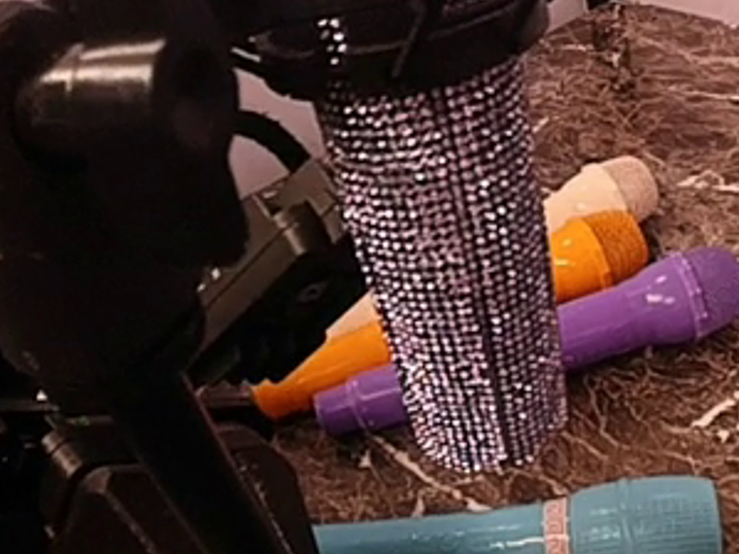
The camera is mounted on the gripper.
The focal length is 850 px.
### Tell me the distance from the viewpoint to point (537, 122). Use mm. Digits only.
662

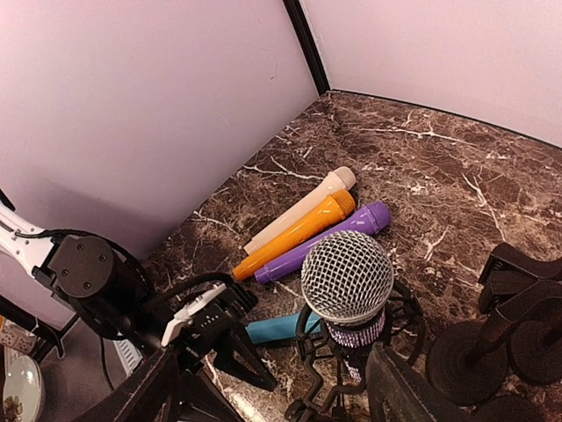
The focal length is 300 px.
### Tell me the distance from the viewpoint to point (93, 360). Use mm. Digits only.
497

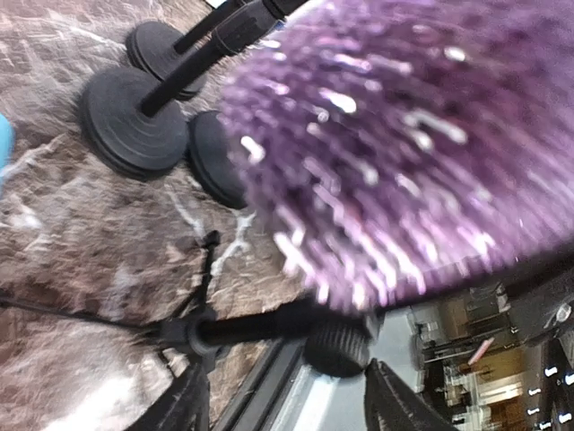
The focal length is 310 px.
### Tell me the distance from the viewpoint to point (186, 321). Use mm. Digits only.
147

